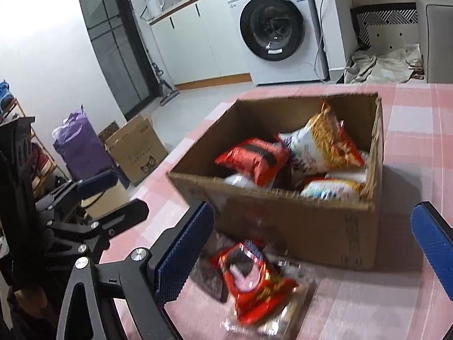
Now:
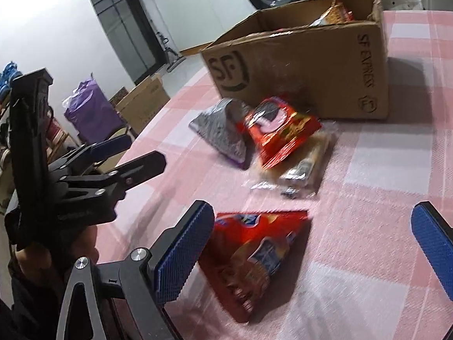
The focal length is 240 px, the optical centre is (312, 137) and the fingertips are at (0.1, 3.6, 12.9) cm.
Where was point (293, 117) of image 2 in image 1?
[268, 279]
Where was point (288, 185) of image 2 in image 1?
[264, 337]
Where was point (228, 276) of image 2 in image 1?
out of view
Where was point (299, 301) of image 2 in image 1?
out of view
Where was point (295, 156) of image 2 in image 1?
[270, 313]
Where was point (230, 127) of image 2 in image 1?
[204, 264]
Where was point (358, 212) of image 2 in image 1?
out of view
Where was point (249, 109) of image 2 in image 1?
[224, 242]
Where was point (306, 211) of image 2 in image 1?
out of view
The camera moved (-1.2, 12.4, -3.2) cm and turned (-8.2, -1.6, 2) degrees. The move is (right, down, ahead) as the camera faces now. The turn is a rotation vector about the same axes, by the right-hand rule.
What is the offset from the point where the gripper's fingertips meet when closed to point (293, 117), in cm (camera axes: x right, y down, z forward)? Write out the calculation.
Match in image 1: (268, 279)
Lens distortion: too large to triangulate
Estimated depth: about 24.0 cm
Right of the camera = (x - centre x) * depth / focal length = (293 - 312) * 24.0 / 240 = -1.9 cm
Down from the camera = (y - centre y) * depth / focal length = (117 - 137) * 24.0 / 240 = -2.0 cm
From the fingertips = (right, down, depth) - fingertips = (-1.9, -2.0, 24.0) - (0.1, 3.6, 12.9) = (-2.0, -5.6, 11.1) cm
Between the fingers? no
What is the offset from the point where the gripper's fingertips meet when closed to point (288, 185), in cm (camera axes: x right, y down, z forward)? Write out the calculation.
Match in image 1: (264, 337)
Lens distortion: too large to triangulate
Estimated depth: about 23.2 cm
Right of the camera = (x - centre x) * depth / focal length = (288 - 312) * 23.2 / 240 = -2.3 cm
Down from the camera = (y - centre y) * depth / focal length = (185 - 137) * 23.2 / 240 = 4.6 cm
From the fingertips = (right, down, depth) - fingertips = (-2.3, 4.6, 23.2) - (0.1, 3.6, 12.9) = (-2.4, 1.0, 10.3) cm
Between the fingers? no
